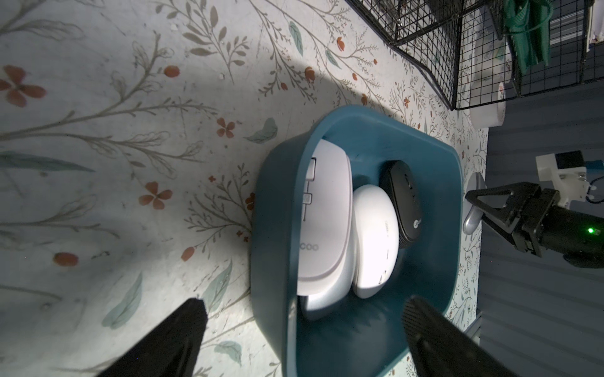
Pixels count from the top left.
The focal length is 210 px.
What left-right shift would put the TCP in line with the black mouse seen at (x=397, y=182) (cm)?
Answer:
I'd say 10.7cm right.
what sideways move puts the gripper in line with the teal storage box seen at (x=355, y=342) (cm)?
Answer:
Looks like 4.3cm right.
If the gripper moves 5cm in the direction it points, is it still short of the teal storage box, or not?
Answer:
no
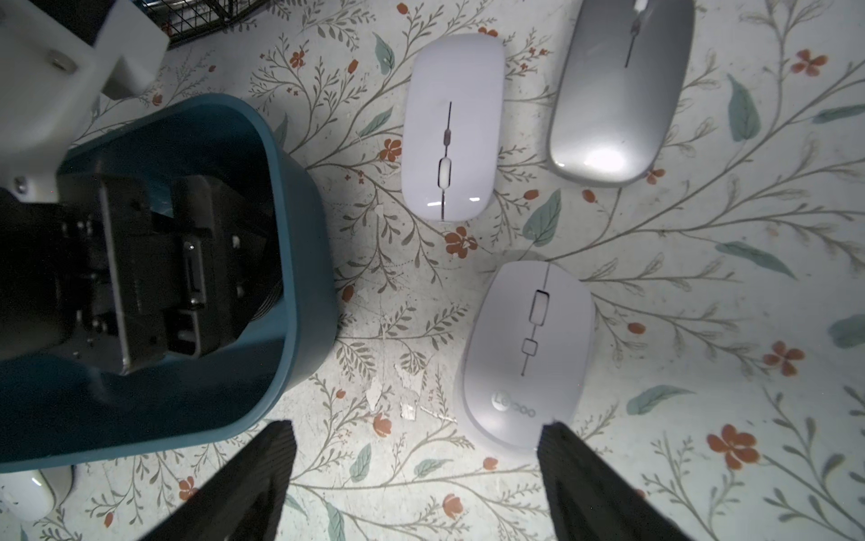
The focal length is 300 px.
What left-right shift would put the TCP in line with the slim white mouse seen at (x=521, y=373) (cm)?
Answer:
I'd say 4.8cm right.
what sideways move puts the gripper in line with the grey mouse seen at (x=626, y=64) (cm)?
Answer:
Looks like 10.4cm right.
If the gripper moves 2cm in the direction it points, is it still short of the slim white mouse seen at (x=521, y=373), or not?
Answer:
yes
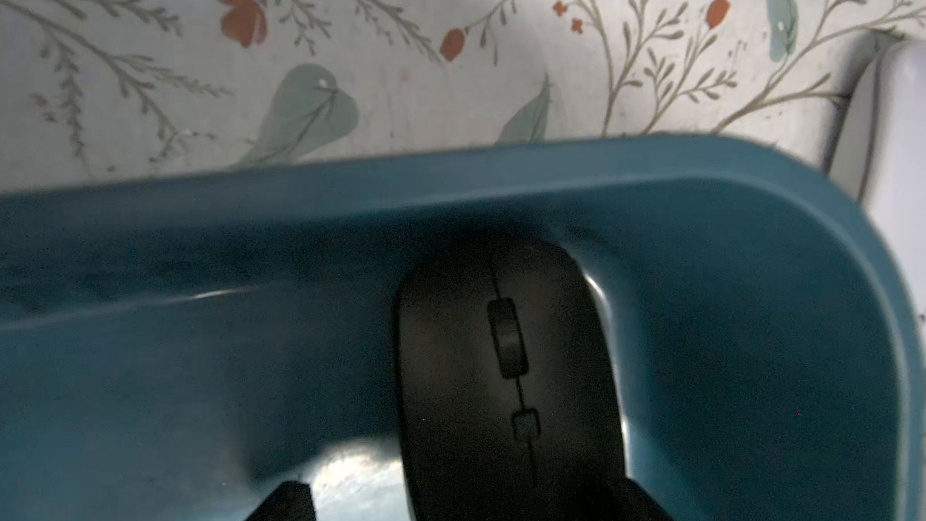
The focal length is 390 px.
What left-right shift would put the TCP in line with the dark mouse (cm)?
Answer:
I'd say 1.4cm right.
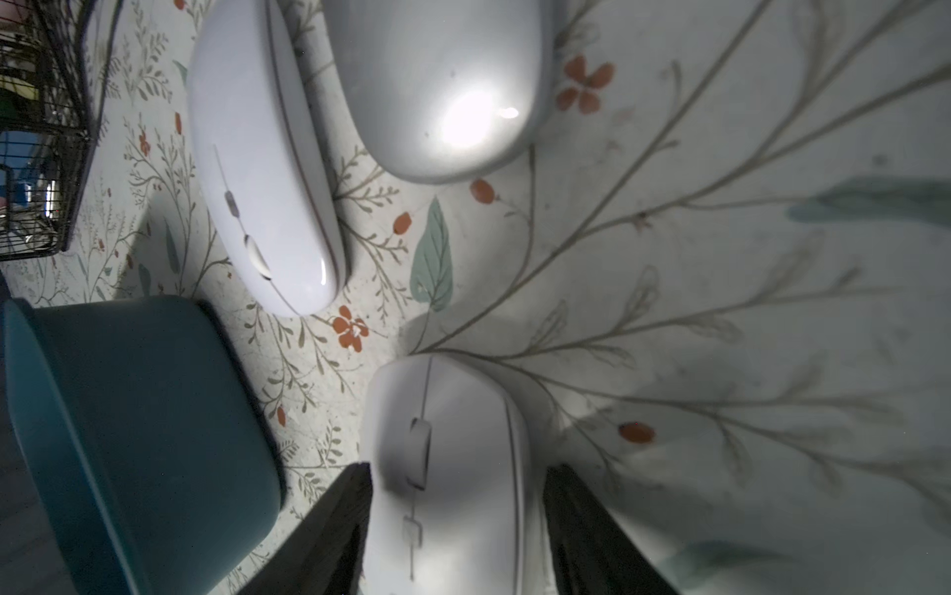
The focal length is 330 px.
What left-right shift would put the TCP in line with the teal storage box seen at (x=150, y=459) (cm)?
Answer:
I'd say 13.0cm left.
